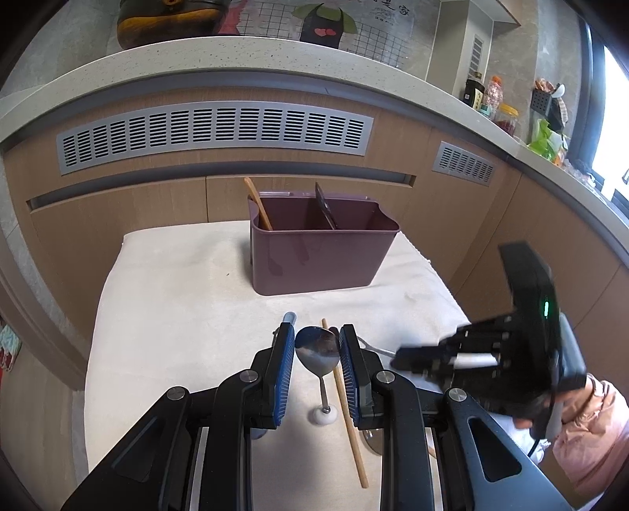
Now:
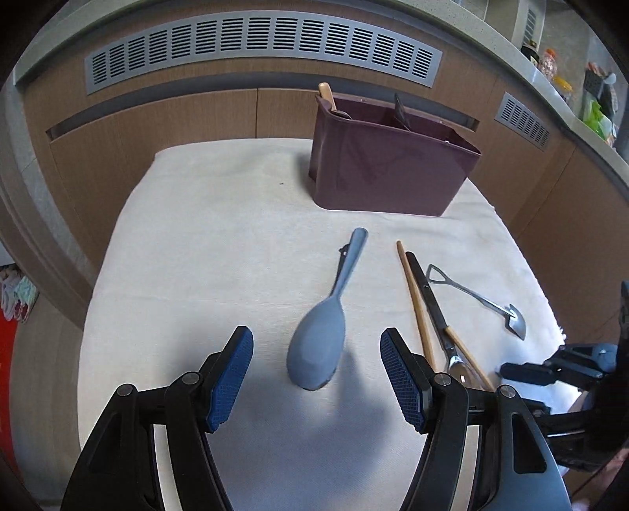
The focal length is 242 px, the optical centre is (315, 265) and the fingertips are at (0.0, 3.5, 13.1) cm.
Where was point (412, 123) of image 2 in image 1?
[334, 209]
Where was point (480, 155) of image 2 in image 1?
[398, 230]
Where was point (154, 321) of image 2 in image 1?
[142, 393]
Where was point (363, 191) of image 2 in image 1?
[296, 272]
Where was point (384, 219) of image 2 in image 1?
[313, 299]
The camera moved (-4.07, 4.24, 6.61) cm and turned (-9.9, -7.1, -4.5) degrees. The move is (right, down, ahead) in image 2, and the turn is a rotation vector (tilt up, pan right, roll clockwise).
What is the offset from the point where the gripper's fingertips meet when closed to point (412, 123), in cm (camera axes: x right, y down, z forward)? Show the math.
In image 1: (334, 209)
Lens distortion: too large to triangulate
Estimated depth ≈ 24.6 cm
Right of the camera ≈ 12.1 cm
Down from the camera ≈ -17.7 cm
Offset = (right, down, depth) - fingertips = (12.1, -17.7, 24.6) - (0.0, 3.5, 13.1) = (12.1, -21.2, 11.5) cm
Would the fingertips close on that exact spot? no
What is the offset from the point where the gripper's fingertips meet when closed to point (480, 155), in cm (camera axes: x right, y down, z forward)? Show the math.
In image 1: (398, 230)
Lens distortion: too large to triangulate
Estimated depth ≈ 20.5 cm
Right of the camera ≈ 18.6 cm
Down from the camera ≈ -12.4 cm
Offset = (right, down, depth) - fingertips = (18.6, -12.4, 20.5) - (0.0, 3.5, 13.1) = (18.6, -15.9, 7.4) cm
Would the fingertips close on that exact spot? no
